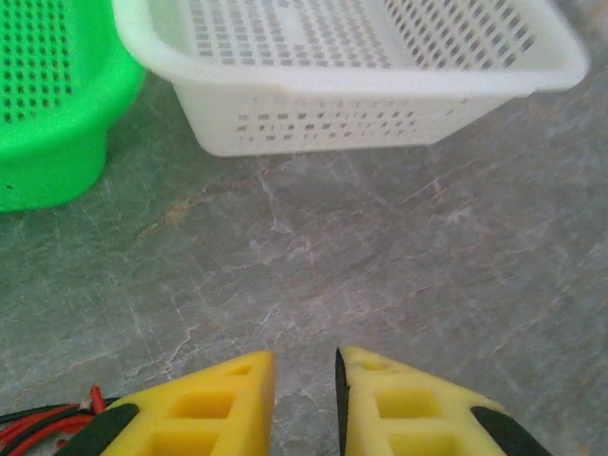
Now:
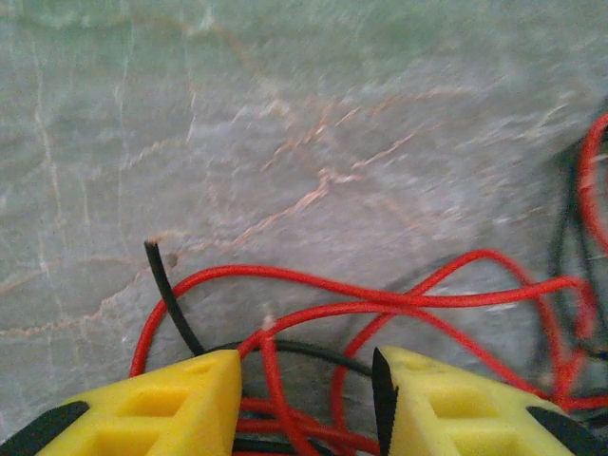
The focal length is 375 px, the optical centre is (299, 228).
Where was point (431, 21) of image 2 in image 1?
[69, 308]
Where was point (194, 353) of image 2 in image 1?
on the gripper
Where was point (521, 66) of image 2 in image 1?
[150, 319]
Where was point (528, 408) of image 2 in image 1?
on the gripper
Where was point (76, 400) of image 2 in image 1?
on the gripper
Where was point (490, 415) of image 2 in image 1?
on the gripper
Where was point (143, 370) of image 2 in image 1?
on the gripper
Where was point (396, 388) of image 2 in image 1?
on the gripper
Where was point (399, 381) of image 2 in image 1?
on the gripper
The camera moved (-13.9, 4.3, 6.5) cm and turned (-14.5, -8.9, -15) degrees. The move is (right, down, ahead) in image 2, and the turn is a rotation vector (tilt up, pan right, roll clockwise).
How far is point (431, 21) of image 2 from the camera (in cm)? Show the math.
Match in image 1: (69, 308)
Lens distortion: small
Without the rotation = (69, 308) rotated by (14.5, 8.9, 15) degrees = (143, 161)
Disparity in x = 143 - 431 = -288 px
Pixels from centre = 143 - 299 = -156 px
Depth = (focal length · move right - pixels from centre · move ahead) / disparity = (375 · (-13.9) - (-156) · 6.5) / (-288) = (-5212.5 - (-1014)) / (-288) = -4198.5 / (-288) = 14.6 cm
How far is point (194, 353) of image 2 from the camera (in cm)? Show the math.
Match in image 1: it moves with the camera, so can't triangulate
Depth ≈ 10.9 cm
